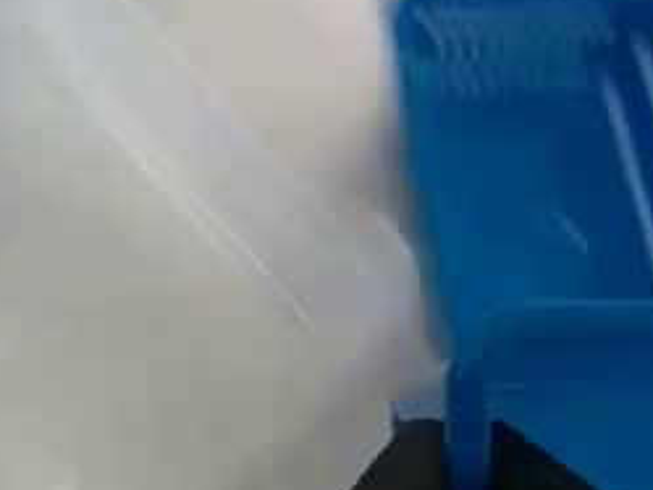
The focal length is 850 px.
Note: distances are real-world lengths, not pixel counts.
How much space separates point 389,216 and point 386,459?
25.1cm

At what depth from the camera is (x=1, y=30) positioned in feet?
1.141

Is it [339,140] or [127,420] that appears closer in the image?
[127,420]

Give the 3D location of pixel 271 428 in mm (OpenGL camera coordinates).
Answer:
(-19, -65, -299)

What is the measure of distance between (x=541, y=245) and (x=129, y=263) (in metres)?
0.155

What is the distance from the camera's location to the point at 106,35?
353mm

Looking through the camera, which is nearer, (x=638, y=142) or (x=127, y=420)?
(x=127, y=420)

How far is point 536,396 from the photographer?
0.140 meters

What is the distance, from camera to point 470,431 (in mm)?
93

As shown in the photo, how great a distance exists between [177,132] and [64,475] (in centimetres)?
13.5

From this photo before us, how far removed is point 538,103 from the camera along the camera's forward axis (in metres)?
0.351

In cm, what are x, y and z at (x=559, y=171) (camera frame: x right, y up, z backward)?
(9.4, 2.9, -34.2)

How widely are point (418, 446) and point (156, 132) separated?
26.5 cm

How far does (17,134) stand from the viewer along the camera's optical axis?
0.331 metres

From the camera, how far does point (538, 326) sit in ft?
0.320

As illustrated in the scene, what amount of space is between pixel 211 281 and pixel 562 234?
136 mm

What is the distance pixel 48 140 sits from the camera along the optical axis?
332 mm

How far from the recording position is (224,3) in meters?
0.367

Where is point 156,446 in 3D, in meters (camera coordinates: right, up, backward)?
(-0.058, -0.069, -0.292)

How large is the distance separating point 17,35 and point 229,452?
7.18 inches
